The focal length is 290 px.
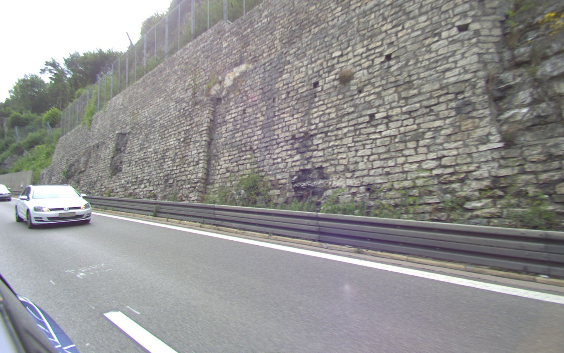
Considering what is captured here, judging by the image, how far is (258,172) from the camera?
31.6 ft

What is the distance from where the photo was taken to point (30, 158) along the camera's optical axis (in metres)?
54.1

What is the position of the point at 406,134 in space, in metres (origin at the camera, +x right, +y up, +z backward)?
(3.02, 0.94, -6.90)

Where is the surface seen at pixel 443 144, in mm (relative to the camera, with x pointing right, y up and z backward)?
(3590, 652, -6334)

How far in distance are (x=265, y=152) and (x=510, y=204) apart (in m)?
6.63

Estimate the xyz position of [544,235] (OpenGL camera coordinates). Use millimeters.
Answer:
(3957, -865, -4345)

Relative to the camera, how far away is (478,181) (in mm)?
5801

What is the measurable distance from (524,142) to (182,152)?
37.1 feet

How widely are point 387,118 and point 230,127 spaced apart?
6134 mm

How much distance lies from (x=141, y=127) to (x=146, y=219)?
6.30 m

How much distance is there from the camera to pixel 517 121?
218 inches

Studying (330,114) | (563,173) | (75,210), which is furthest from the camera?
(75,210)

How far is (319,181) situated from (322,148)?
38.2 inches

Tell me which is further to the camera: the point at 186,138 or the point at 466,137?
the point at 186,138

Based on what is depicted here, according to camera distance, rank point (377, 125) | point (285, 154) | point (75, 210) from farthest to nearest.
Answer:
point (75, 210) > point (285, 154) > point (377, 125)

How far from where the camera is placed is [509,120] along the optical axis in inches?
224

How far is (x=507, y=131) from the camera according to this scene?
18.4 ft

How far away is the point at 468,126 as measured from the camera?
6111 mm

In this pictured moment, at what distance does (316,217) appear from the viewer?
22.8 ft

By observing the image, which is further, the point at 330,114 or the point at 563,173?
the point at 330,114

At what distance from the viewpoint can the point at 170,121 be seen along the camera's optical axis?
14.1 metres

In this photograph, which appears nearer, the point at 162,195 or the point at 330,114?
the point at 330,114

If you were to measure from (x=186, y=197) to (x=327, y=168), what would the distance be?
20.8 ft
